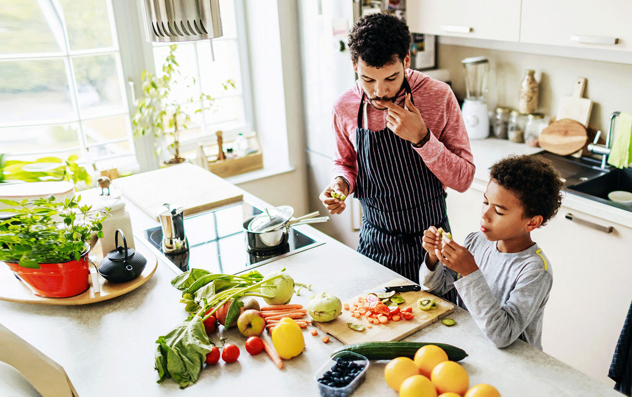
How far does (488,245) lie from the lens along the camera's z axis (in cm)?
150

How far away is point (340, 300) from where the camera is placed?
1547 millimetres

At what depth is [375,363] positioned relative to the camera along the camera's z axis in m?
1.28

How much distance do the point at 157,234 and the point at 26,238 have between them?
575 mm

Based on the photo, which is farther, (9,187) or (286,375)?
(9,187)

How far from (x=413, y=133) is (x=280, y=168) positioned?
201cm

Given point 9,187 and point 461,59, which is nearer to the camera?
point 9,187

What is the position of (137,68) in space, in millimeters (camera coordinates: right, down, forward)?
(-1000, -728, 3084)

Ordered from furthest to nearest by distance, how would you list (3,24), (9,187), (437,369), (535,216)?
1. (3,24)
2. (9,187)
3. (535,216)
4. (437,369)

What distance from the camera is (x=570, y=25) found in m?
2.22

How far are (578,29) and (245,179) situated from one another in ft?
6.39

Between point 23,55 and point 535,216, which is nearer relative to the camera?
point 535,216

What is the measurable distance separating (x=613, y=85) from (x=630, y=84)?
8 centimetres

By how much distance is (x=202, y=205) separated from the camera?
224 centimetres

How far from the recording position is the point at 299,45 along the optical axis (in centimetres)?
329

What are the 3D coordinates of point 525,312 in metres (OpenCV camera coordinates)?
(0.49, 0.26, 1.28)

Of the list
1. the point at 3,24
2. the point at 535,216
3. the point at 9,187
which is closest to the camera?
the point at 535,216

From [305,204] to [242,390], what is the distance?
8.21 feet

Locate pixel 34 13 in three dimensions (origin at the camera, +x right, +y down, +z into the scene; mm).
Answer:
(-1414, -934, 2768)

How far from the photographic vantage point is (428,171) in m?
1.80

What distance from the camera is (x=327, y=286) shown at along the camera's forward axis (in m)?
1.63

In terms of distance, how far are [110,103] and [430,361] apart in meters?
2.54

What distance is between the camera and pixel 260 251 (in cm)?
188
